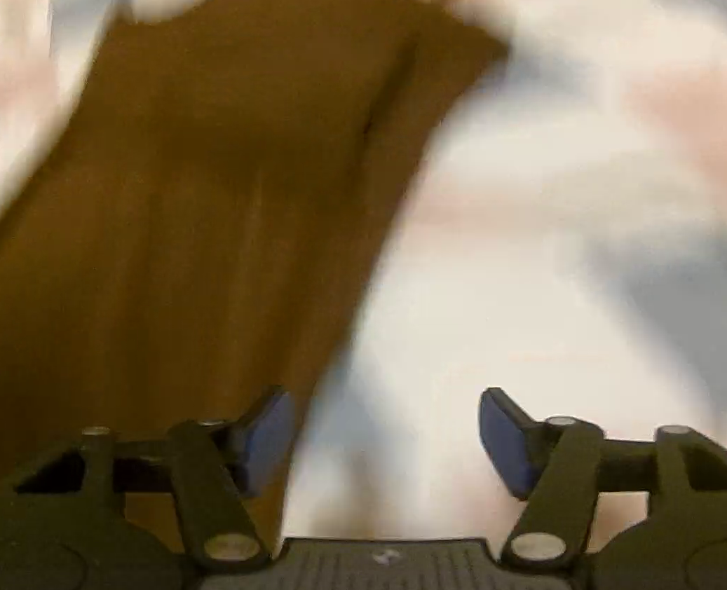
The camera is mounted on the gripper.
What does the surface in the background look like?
Whitish with blurry pink and blue-grey patches
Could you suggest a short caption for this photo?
Brown garment below an open gripper
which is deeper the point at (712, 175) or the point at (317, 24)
Looks like the point at (317, 24).
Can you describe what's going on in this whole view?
A dark, two-fingered gripper with bluish pads is open at the bottom of the view. Beyond it, a blurry brown item that looks like clothing fills much of the left side. Behind that is a pale surface with soft pinkish and blue-grey patches.
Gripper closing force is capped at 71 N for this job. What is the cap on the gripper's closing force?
71 N
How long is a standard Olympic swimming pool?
50 metres
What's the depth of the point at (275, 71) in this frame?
Looks like 13.1 inches.
